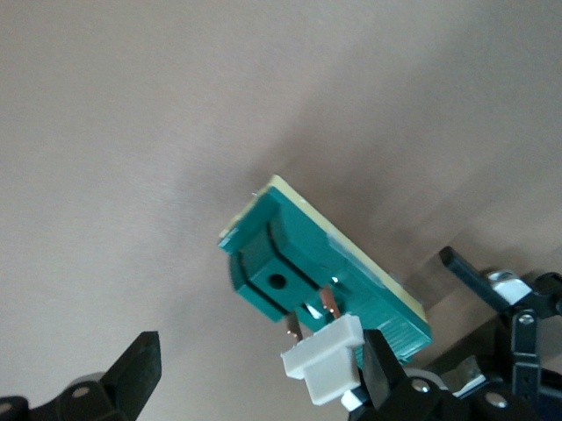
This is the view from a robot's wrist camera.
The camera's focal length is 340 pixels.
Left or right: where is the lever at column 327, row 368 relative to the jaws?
Right.
